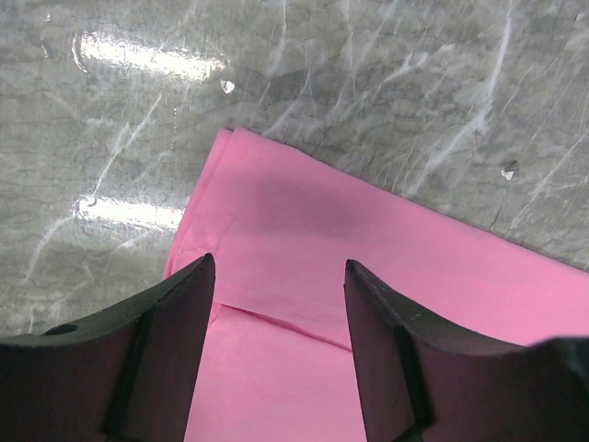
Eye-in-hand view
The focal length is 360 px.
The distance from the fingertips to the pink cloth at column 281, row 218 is 6.5 centimetres.
